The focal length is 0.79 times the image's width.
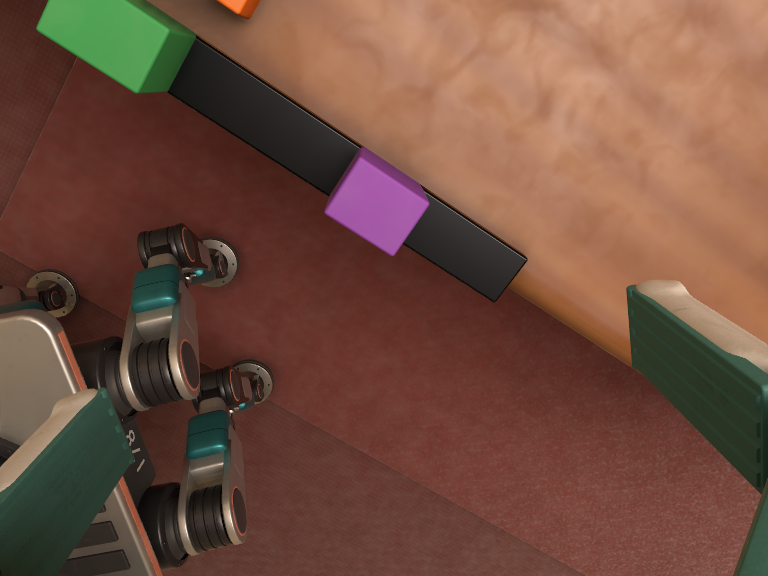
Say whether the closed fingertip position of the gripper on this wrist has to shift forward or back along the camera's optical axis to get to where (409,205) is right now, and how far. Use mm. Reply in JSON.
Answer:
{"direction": "forward", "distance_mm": 186}

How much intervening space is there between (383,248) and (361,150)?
0.07 metres

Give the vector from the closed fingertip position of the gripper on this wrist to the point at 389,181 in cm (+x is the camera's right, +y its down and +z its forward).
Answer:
(0.7, -8.6, 18.2)

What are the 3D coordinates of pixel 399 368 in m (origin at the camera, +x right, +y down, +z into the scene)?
(0.032, 0.166, 1.250)

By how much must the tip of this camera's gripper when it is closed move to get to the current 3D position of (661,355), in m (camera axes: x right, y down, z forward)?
(0.072, -0.008, -0.021)

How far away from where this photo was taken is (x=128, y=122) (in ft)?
3.55

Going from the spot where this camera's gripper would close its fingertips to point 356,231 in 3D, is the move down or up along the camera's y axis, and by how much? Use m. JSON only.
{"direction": "up", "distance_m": 0.058}

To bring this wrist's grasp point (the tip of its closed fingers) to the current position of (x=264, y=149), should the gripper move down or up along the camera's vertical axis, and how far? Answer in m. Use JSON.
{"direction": "up", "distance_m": 0.115}

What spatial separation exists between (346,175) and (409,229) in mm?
49

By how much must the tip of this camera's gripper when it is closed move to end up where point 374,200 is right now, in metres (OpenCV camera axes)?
(-0.002, -0.076, 0.185)

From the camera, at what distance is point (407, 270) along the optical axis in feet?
3.88

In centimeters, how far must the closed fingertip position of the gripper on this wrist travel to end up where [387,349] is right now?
107.0

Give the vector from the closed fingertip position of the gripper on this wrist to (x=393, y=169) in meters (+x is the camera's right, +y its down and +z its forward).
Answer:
(0.010, -0.101, 0.224)

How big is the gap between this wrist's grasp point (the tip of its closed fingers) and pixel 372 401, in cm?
112.4

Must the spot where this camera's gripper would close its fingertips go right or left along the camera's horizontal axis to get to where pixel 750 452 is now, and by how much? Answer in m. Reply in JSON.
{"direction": "right", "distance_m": 0.074}

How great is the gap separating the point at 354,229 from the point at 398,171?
0.07m

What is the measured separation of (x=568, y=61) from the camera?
39.5 cm

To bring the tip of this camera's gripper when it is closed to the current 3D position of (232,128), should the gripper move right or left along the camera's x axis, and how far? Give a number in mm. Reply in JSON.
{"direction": "left", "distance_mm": 94}

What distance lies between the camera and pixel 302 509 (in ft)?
4.50

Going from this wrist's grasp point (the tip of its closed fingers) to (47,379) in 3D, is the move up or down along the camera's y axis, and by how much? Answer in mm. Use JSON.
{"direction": "down", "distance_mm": 72}
